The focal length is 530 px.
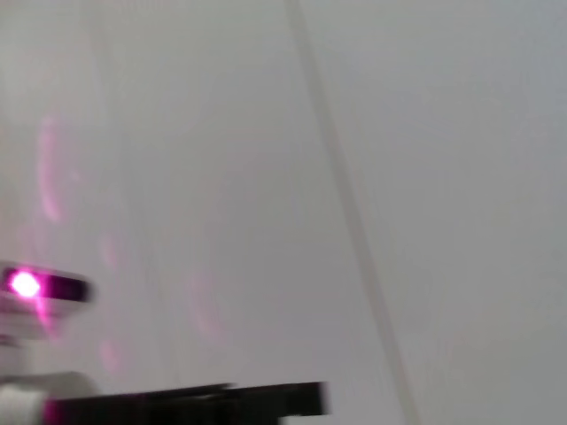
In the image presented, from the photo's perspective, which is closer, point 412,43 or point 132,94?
point 412,43

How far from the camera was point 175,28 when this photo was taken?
56.0cm

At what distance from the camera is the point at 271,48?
50.5cm

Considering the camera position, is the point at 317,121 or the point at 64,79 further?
the point at 64,79

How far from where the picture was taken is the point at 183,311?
1.759 feet

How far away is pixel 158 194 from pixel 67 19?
254mm

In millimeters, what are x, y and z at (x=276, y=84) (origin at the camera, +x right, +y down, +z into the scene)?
(-12, -122, 500)

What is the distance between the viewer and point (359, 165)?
457 millimetres

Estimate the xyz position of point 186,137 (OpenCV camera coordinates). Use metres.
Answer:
(-0.105, -0.079, 0.547)

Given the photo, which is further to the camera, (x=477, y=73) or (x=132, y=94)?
(x=132, y=94)

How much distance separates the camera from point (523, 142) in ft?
1.326

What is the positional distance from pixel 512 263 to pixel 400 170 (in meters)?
0.112

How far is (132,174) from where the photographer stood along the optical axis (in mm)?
581

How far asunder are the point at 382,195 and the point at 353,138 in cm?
5.6

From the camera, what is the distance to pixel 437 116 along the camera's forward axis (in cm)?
43.2

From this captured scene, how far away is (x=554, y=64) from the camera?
402 millimetres

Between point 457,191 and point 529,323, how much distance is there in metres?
0.110

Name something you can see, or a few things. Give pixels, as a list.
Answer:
- magenta light [26, 283]
- dark bar [222, 399]
